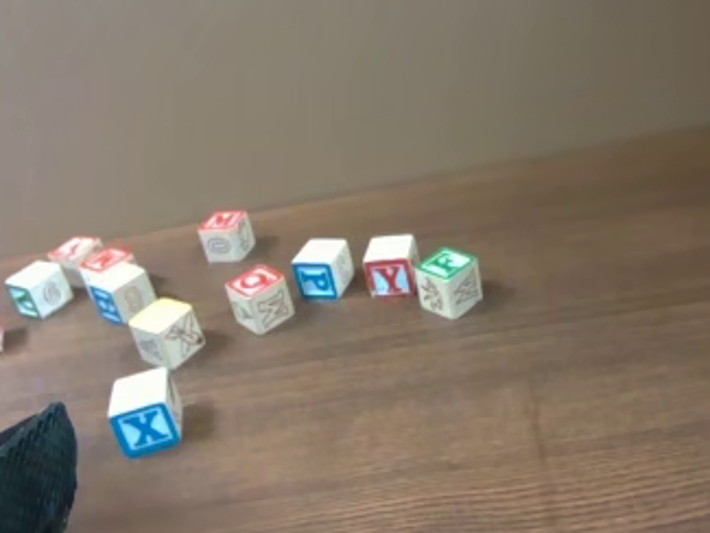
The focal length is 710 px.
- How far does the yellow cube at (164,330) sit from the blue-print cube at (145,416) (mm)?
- 73 millimeters.
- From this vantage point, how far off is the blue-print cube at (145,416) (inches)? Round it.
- 14 inches.
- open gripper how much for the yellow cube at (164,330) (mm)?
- 39 millimeters.
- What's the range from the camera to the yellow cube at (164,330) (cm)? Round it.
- 43 centimeters.
